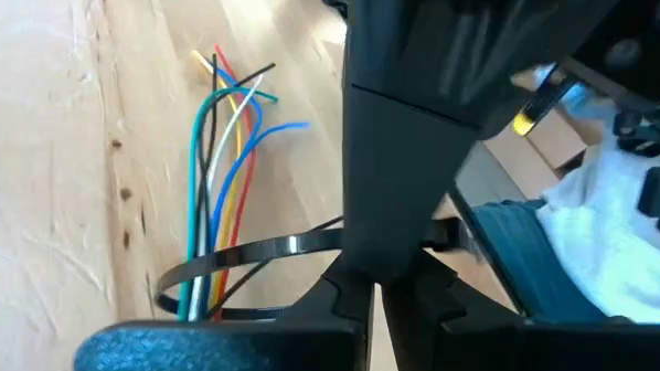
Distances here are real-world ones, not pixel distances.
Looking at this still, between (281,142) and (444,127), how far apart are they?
0.533 feet

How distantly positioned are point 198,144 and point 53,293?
93 millimetres

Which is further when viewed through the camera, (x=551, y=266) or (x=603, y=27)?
(x=551, y=266)

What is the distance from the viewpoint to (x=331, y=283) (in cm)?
7.0

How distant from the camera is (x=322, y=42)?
327 millimetres

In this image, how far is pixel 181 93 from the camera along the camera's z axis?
8.15 inches

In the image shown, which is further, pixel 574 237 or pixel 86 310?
pixel 574 237

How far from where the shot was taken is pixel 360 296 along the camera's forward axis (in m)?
0.07

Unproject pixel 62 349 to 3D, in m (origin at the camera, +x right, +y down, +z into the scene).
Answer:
(-0.088, 0.054, 0.119)

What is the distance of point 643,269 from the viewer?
42.2 cm

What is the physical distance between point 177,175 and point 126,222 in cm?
3.4

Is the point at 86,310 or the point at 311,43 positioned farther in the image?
the point at 311,43

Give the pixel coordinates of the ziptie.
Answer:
(261, 250)

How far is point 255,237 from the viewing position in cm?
17.9

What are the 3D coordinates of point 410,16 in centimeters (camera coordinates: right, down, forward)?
(1.6, -3.3, 6.9)

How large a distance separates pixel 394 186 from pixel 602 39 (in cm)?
9.4

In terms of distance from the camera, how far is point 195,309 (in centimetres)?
14.3

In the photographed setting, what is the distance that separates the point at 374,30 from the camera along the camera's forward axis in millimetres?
74

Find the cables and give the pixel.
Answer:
[223, 191]
